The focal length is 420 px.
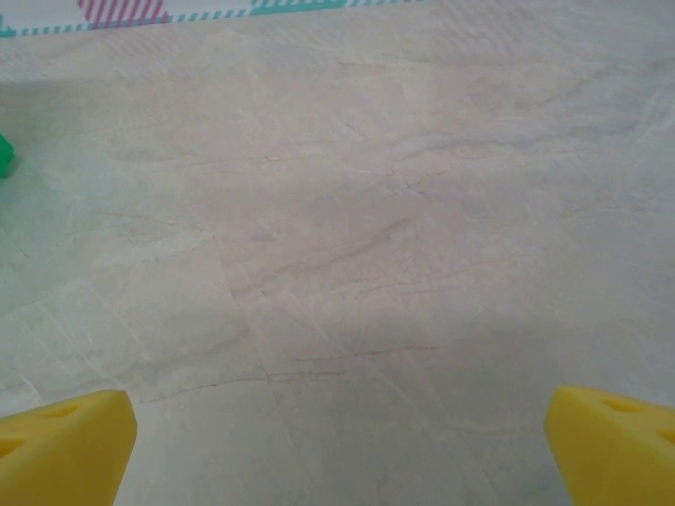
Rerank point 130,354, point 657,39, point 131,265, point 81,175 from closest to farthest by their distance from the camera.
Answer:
point 130,354 → point 131,265 → point 81,175 → point 657,39

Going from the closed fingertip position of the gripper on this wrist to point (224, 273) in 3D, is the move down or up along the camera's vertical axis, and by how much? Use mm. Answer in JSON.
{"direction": "up", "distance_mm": 26}

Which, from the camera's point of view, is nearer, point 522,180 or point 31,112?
point 522,180

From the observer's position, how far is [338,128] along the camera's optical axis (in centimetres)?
26.3

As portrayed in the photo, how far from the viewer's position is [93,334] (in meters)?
0.193

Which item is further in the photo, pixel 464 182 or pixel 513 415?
pixel 464 182

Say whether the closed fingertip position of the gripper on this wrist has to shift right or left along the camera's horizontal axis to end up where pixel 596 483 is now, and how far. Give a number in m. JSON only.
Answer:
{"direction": "right", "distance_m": 0.048}

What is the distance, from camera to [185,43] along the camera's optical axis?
0.354 metres

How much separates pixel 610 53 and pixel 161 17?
39.7cm

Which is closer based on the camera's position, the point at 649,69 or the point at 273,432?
the point at 273,432

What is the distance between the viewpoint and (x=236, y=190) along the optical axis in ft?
0.787

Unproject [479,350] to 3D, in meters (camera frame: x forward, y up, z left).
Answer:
(0.169, -0.039, -0.060)

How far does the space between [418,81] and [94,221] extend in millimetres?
225

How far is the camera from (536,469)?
14.2 centimetres

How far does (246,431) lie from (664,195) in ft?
0.745

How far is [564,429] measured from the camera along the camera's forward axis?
0.087m

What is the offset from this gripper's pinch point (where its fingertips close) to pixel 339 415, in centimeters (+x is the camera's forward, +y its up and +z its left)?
(6.7, -2.7, -0.1)

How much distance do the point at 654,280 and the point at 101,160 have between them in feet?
1.031

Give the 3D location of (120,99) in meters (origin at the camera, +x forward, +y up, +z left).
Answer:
(0.311, 0.117, 0.161)

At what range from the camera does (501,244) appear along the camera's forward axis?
19.9 centimetres

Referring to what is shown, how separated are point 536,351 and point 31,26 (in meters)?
0.550

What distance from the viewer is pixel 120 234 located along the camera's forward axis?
0.751 ft

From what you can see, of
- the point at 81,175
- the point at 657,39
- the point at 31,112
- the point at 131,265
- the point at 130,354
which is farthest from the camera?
the point at 31,112

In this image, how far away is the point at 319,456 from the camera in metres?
0.152

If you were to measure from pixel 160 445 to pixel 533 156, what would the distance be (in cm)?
23.2

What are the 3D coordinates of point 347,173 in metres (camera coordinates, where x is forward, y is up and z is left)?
(0.238, 0.046, -0.009)

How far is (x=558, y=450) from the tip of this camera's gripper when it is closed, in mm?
49
